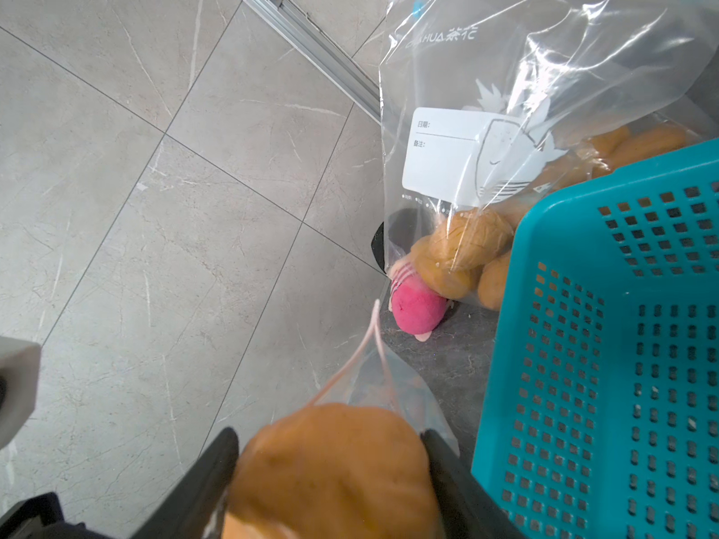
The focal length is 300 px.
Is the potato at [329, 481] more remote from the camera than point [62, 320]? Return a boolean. False
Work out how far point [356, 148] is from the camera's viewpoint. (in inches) 24.2 in
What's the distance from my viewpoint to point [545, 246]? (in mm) 254 mm
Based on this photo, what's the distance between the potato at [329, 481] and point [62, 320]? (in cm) 49.3 cm
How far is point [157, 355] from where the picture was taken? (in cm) 42.7 cm
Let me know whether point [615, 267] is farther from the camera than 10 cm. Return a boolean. True
